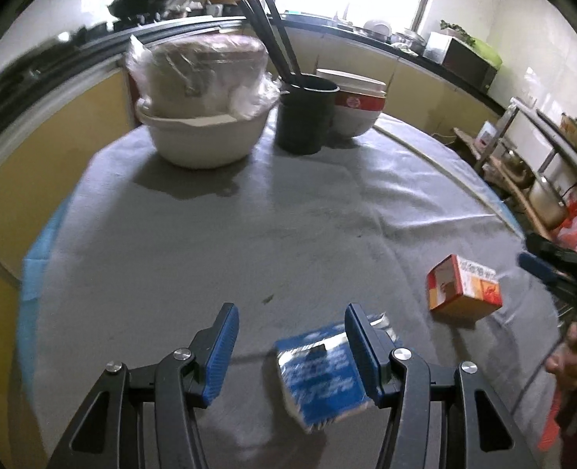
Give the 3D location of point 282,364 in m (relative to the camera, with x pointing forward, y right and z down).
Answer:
(0.127, -0.004, 0.077)

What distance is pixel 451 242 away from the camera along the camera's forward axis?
0.904 feet

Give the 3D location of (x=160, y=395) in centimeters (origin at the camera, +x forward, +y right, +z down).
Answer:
(5.2, -3.9, 4.8)

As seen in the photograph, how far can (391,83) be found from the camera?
3.549ft

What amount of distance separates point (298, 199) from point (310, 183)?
3.5 cm

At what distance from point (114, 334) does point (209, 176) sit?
0.202 metres

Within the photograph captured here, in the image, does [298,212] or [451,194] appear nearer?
[298,212]

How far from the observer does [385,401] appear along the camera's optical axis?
0.193 ft

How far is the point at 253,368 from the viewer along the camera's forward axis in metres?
0.156

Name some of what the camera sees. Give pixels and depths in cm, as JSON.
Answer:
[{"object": "wrapped bowl", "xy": [205, 136], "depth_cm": 22.3}, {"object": "blue box", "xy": [322, 377], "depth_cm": 12.5}, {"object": "grey-clothed tabletop", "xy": [310, 221], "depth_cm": 25.2}, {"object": "black cup", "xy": [304, 114], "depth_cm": 28.6}, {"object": "red-banded bowl", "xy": [355, 108], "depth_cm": 30.7}]

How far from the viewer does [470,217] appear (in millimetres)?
323

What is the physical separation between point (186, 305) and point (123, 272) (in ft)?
0.241

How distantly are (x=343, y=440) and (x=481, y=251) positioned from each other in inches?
12.88

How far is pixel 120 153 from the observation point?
0.921ft

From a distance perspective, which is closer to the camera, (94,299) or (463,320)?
(94,299)

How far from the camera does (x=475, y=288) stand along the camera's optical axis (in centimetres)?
17.7

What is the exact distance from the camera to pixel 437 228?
0.937 feet

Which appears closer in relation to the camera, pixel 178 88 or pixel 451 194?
pixel 178 88
